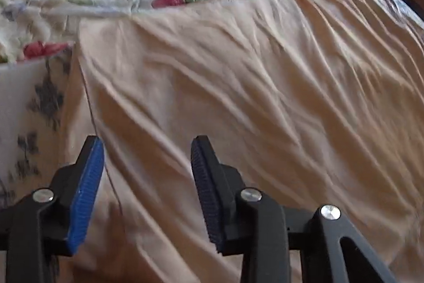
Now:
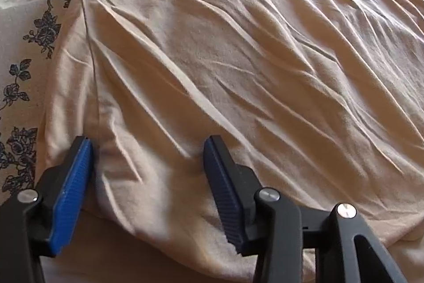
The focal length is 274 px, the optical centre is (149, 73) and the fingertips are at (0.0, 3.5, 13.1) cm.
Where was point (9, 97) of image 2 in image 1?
[21, 172]
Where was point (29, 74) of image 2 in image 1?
[37, 149]
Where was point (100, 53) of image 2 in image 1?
[105, 137]
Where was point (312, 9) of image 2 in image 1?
[303, 72]
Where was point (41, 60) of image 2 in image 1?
[48, 134]
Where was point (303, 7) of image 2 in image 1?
[294, 71]
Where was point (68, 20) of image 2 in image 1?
[71, 98]
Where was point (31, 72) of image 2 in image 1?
[39, 147]
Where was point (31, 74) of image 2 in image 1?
[40, 149]
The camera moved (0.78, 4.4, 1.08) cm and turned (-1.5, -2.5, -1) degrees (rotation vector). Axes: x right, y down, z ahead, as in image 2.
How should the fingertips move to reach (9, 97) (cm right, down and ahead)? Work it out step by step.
In image 1: (21, 172)
Lens distortion: too large to triangulate
Estimated depth: about 15.0 cm
Right of the camera: about -8.5 cm
Down from the camera: about 1.4 cm
Offset = (right, down, depth) - fingertips = (-8.5, 1.4, 15.0) - (0.0, 3.5, 13.1) = (-8.5, -2.1, 1.9) cm
Is that point where the fingertips would close? no
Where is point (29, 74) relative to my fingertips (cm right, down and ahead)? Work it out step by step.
In image 1: (37, 149)
Lens distortion: too large to triangulate
Estimated depth: about 16.1 cm
Right of the camera: about -7.6 cm
Down from the camera: about 0.1 cm
Offset = (right, down, depth) - fingertips = (-7.6, 0.1, 16.1) - (0.0, 3.5, 13.1) = (-7.6, -3.4, 3.0) cm
Is that point where the fingertips would close? no
